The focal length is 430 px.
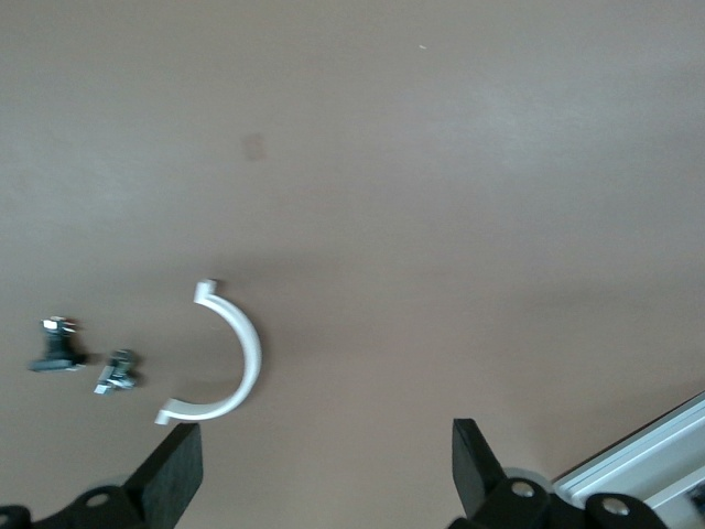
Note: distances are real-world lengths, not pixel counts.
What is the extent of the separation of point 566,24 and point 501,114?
4.37 inches

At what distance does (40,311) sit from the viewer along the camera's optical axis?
0.523 metres

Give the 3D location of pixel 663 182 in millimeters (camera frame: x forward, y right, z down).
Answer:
(477, 347, -98)

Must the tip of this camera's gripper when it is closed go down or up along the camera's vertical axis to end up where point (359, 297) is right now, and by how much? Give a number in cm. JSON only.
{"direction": "up", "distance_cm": 2.9}

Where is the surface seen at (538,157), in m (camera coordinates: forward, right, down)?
(0.476, 0.204, -0.126)

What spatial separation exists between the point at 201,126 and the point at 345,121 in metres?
0.163

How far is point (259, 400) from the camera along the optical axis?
538 millimetres

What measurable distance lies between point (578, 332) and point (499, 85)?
11.90 inches

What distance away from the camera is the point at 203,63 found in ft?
1.530

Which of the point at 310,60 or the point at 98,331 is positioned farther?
the point at 98,331

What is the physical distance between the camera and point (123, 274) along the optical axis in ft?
1.681

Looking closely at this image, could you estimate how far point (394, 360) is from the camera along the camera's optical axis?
0.524 meters

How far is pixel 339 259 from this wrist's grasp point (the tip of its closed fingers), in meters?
0.346

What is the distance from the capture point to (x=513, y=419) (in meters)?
0.534

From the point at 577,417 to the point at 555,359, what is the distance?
8.3 cm

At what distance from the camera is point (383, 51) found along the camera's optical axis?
1.508 ft

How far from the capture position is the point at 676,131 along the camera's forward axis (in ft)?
1.533

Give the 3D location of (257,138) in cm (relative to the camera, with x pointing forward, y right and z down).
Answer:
(48.0, -11.1, -14.7)

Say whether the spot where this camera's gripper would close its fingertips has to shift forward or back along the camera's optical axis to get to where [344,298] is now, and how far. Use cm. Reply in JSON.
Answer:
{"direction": "forward", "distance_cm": 34.7}

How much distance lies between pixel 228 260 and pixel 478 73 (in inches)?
13.87

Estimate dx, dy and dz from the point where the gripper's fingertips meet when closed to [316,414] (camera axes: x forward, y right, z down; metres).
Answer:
(0.375, -0.039, 0.122)

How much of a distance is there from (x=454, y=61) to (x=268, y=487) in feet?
1.866

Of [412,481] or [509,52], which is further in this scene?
[412,481]

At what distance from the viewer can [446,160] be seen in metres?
0.479
